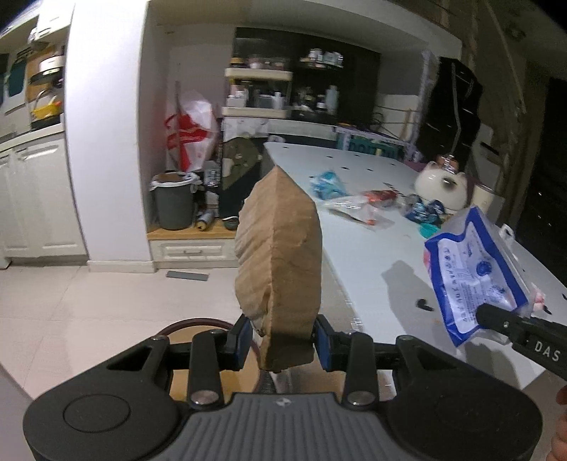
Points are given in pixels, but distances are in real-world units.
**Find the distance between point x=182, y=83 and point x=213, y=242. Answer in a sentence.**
As the crow flies, point x=182, y=83 to point x=213, y=242 is 3.4 ft.

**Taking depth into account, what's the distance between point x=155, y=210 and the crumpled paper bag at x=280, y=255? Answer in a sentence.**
The distance separating point x=155, y=210 and the crumpled paper bag at x=280, y=255 is roughly 4.9 ft.

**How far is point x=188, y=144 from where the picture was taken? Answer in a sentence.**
In camera coordinates, point x=188, y=144 has a depth of 4.3 ft.

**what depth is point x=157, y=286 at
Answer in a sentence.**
The estimated depth of point x=157, y=286 from the camera is 4.4 ft.

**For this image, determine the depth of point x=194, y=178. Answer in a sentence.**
Point x=194, y=178 is at a depth of 4.3 ft.

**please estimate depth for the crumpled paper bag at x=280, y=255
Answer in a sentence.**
The camera's distance to the crumpled paper bag at x=280, y=255 comes out to 0.4 ft.

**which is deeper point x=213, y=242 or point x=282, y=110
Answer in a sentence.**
In this photo, of point x=213, y=242 and point x=282, y=110, the more distant one is point x=213, y=242.

